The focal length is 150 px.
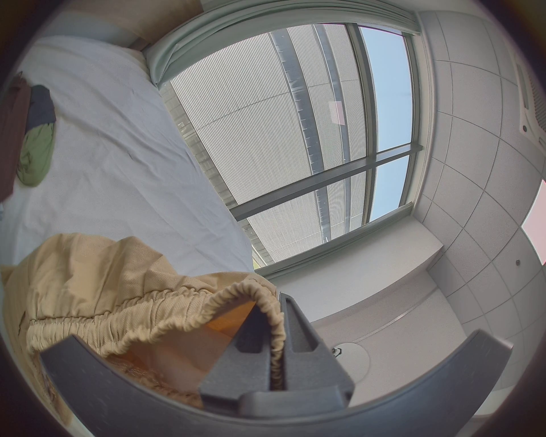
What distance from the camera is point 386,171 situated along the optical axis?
155.0 cm

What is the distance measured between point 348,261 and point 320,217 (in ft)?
2.518

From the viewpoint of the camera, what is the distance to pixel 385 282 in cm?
149.2

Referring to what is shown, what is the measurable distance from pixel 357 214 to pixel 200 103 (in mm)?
2129

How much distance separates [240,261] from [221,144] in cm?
94.8

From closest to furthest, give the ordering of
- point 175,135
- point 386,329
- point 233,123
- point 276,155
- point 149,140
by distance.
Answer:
point 149,140
point 175,135
point 233,123
point 276,155
point 386,329

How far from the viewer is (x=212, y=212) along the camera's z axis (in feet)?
3.178

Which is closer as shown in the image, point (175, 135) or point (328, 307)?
point (175, 135)

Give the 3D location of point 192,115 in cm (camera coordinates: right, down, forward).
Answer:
(-59.4, -76.8, 86.7)

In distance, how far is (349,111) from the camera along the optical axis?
1.099 meters

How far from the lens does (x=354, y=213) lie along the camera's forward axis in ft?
6.041

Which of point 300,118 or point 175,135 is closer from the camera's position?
point 175,135

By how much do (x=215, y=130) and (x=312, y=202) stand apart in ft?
3.794

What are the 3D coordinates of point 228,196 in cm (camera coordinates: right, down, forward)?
(-43.7, -22.4, 140.9)

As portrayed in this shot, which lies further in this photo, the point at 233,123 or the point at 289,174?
the point at 289,174

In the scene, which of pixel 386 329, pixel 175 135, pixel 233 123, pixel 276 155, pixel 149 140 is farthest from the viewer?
pixel 386 329

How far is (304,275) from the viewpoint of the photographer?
75.20 inches

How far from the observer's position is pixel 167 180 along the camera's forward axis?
590 mm

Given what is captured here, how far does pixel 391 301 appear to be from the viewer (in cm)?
166.2

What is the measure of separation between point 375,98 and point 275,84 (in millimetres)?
1007

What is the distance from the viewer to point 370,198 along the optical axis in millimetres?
1700

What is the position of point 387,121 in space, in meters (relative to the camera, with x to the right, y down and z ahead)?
(1.285, -1.087, 1.196)

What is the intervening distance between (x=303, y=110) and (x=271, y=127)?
318 millimetres
